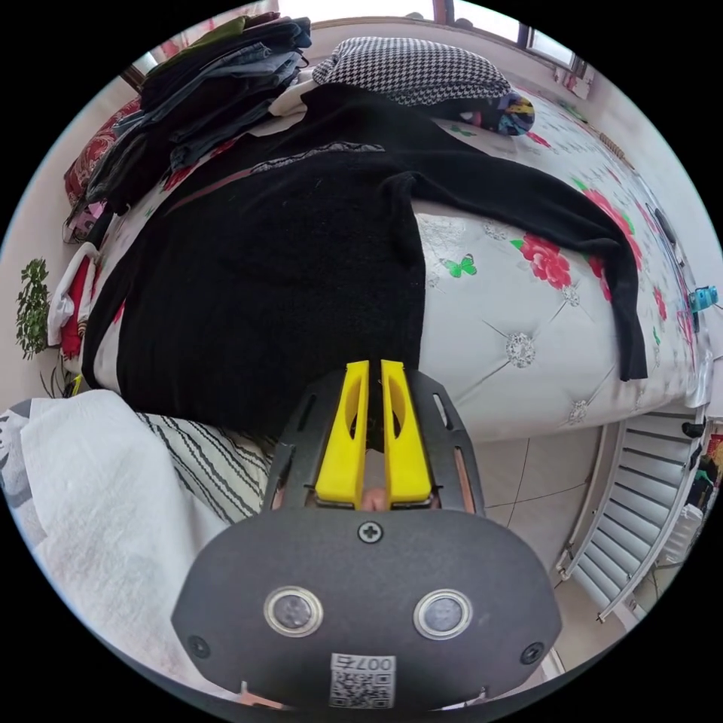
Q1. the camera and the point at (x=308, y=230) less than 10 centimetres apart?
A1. Nope.

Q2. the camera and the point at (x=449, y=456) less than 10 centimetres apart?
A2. Yep.

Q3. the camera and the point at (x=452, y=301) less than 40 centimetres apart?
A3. Yep.

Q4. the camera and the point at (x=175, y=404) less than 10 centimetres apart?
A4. Nope.

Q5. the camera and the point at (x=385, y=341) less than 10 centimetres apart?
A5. Nope.

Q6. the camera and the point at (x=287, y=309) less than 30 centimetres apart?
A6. Yep.

